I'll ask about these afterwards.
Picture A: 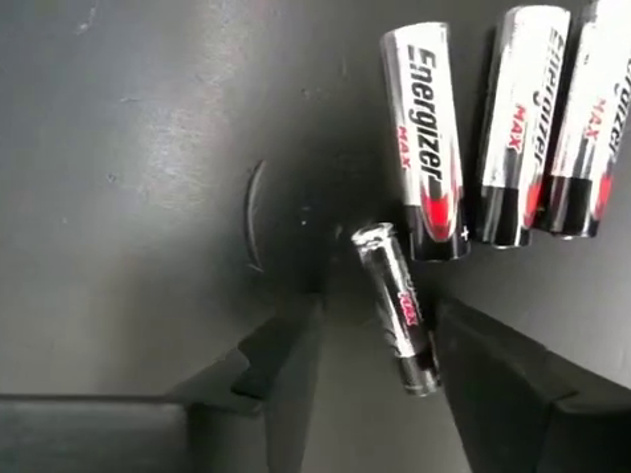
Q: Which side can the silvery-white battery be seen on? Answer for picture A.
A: right
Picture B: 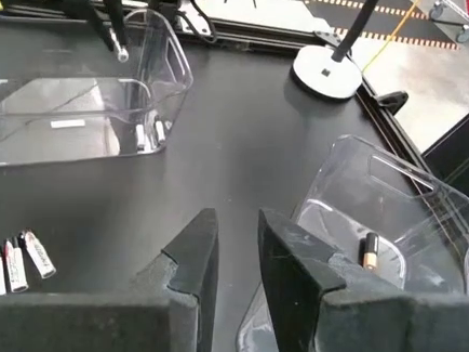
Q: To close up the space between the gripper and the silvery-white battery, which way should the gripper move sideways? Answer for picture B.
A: left
